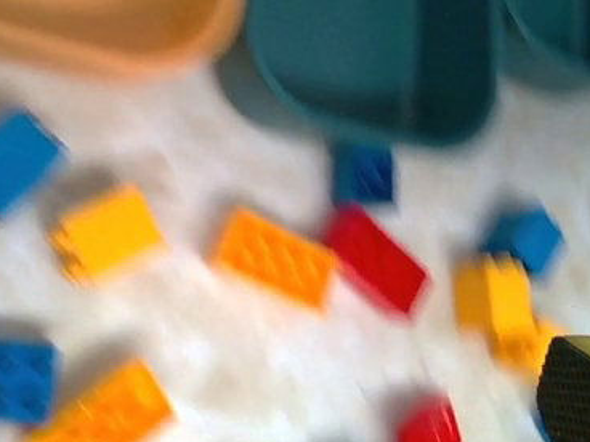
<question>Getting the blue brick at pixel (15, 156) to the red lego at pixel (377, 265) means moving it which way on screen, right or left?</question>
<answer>right</answer>
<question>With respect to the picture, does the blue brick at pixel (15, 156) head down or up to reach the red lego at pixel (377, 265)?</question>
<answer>down</answer>
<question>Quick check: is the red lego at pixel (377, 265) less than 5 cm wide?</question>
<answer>yes</answer>
